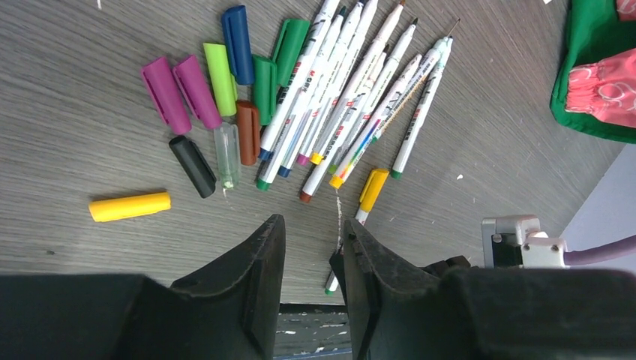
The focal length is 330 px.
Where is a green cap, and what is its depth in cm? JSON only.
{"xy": [295, 29], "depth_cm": 19.3}
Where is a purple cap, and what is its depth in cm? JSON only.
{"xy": [188, 74], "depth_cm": 17.2}
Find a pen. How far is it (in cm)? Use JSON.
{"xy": [433, 80], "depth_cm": 28.2}
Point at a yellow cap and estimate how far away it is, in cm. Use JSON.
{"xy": [113, 209], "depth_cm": 18.3}
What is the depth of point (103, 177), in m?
0.182
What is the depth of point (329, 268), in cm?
32.7
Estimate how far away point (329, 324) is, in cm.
37.2
